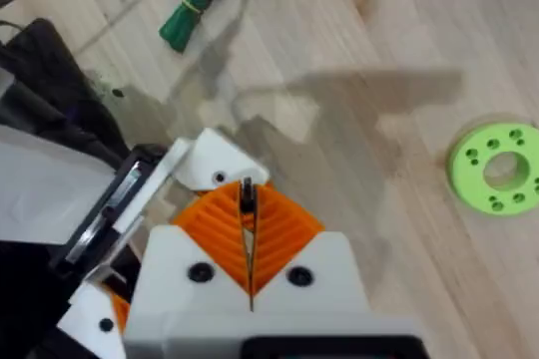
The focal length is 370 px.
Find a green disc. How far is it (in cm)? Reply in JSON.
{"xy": [507, 198], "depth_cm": 34.2}
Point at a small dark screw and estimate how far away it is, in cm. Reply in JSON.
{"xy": [201, 270], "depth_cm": 13.9}
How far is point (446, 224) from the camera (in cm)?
37.8
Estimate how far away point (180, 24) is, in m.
0.36
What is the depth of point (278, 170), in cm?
40.0
